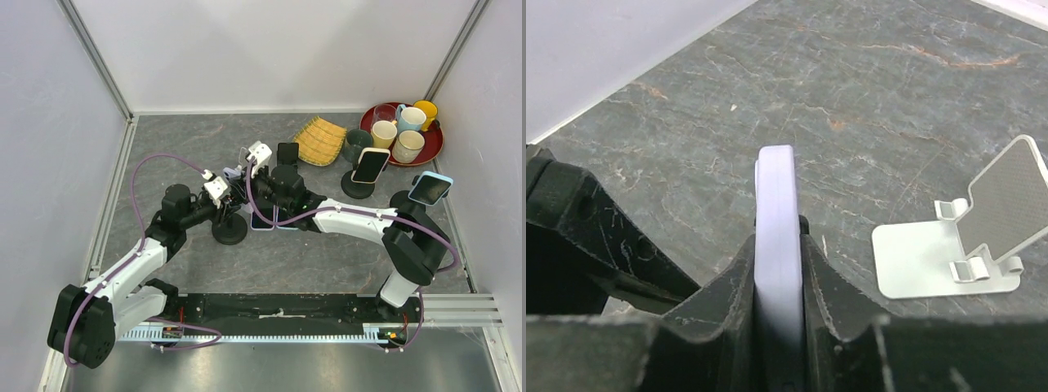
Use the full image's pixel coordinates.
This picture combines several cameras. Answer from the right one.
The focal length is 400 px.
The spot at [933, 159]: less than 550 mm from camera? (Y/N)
Y
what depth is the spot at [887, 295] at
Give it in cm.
Approximately 32.5 cm
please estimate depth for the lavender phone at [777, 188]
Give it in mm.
Approximately 125 mm
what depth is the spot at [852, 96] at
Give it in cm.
Approximately 45.5 cm
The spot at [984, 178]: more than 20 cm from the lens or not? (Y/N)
Y
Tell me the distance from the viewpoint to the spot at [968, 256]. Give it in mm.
Approximately 298 mm
